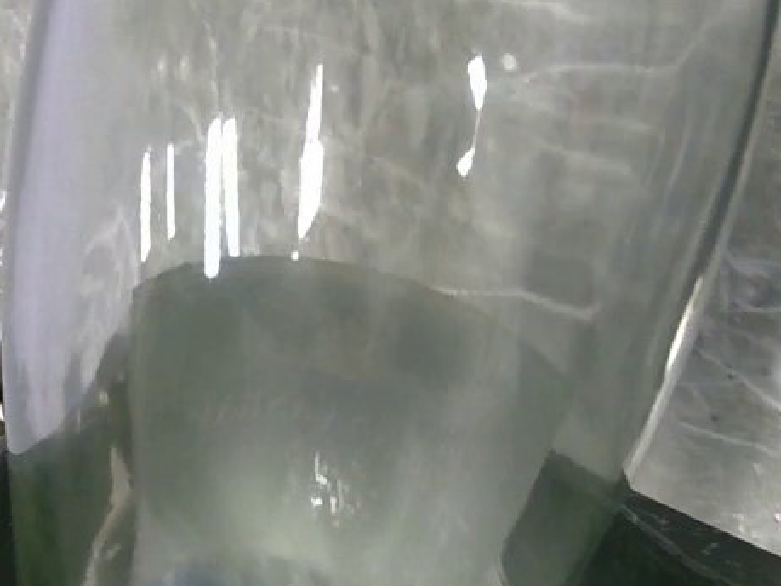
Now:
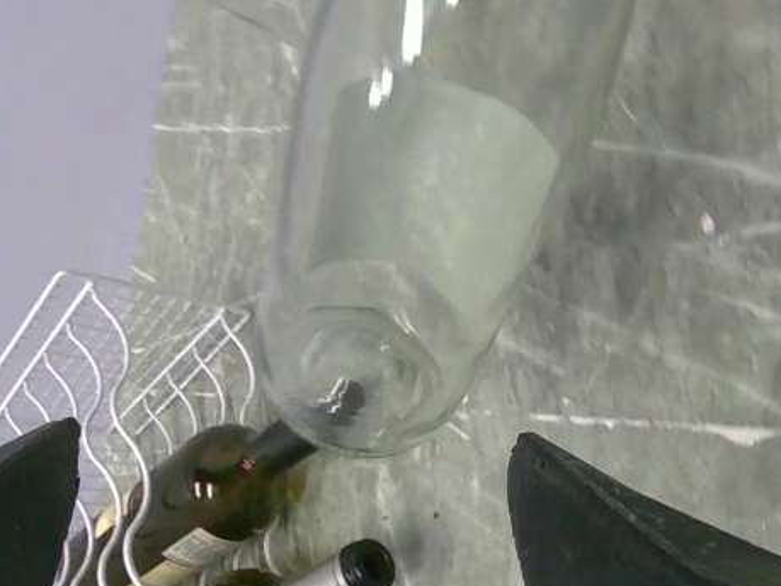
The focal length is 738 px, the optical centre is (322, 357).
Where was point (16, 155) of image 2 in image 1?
out of view
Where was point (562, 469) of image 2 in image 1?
on the gripper
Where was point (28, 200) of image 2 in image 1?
out of view
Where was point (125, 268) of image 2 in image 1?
out of view
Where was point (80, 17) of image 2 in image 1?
out of view
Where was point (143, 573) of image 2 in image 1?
out of view
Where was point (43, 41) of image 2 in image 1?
out of view
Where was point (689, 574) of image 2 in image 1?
on the gripper
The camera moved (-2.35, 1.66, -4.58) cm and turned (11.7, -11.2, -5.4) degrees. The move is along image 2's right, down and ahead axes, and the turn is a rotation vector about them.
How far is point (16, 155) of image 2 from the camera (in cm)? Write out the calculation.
In image 1: out of view, so can't triangulate
Estimated depth ≈ 68.2 cm
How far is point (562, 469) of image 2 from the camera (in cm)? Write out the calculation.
In image 1: it moves with the camera, so can't triangulate
Estimated depth ≈ 12.3 cm
